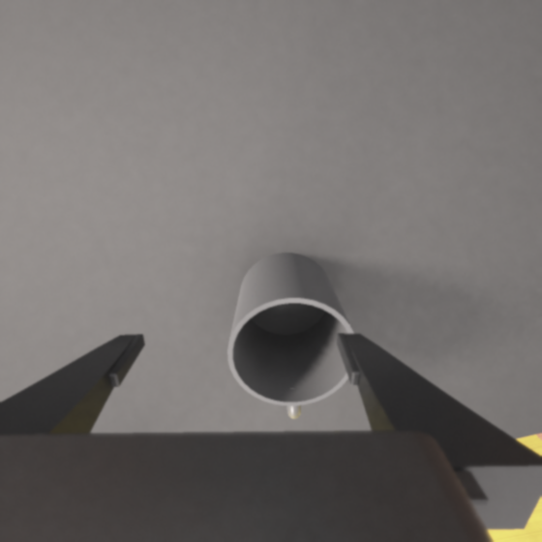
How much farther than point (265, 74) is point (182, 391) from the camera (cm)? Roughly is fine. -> 10 cm.
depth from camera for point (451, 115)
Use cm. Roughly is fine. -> It's 21 cm away.
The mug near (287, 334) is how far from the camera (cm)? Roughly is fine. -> I'd estimate 27 cm.
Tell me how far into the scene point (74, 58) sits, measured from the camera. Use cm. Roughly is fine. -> It's roughly 20 cm from the lens.
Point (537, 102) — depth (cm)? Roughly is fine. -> The camera is 20 cm from point (537, 102).
